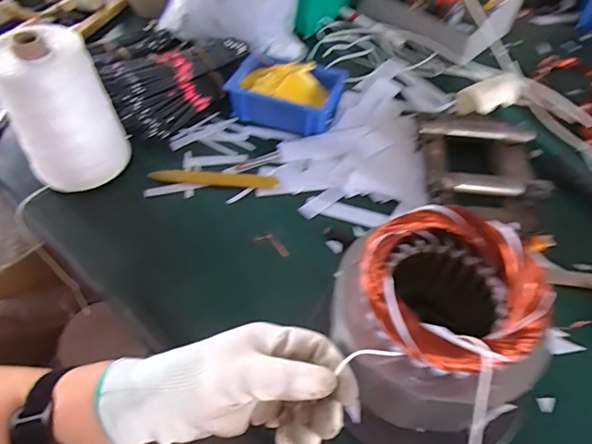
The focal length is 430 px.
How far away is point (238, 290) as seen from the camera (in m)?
0.513

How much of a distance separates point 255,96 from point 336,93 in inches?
4.80

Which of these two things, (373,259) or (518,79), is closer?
(373,259)

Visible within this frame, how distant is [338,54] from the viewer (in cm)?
75.0

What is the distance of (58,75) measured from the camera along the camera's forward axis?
0.436 m

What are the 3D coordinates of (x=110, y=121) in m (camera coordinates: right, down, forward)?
(-0.215, -0.117, 0.501)

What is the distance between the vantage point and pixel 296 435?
289 millimetres

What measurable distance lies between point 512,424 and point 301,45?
630 mm

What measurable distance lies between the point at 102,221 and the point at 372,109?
0.405 m

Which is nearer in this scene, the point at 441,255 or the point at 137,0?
the point at 441,255

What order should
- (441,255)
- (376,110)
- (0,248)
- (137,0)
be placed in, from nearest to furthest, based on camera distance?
1. (441,255)
2. (376,110)
3. (137,0)
4. (0,248)

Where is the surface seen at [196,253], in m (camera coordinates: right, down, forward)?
(-0.116, 0.037, 0.506)

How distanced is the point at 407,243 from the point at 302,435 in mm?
163

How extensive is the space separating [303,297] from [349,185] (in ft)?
0.506

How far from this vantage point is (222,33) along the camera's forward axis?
2.194 feet

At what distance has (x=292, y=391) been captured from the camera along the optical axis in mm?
280

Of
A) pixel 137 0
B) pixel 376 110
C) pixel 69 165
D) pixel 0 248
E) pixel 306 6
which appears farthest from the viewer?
pixel 0 248

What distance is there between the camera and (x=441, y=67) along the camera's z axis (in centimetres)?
73.5

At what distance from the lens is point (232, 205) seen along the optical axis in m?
0.534

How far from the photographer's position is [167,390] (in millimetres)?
280

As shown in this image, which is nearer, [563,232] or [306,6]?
[563,232]

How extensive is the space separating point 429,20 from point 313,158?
0.360m

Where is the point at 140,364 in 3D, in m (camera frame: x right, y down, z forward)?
(-0.110, 0.100, 0.305)
